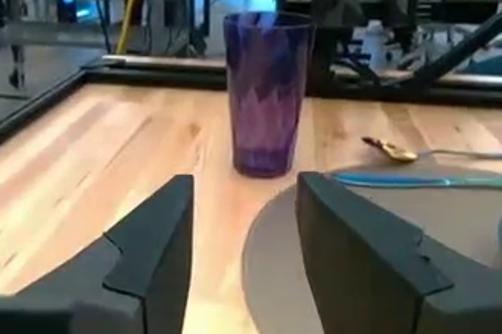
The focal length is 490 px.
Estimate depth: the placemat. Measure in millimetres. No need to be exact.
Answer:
around 445 millimeters
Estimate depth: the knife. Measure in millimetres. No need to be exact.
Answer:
around 499 millimeters
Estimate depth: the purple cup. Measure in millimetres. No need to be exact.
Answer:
around 451 millimeters
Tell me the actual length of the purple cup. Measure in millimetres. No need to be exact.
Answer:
around 170 millimeters
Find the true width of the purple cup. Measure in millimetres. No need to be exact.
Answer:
around 74 millimeters
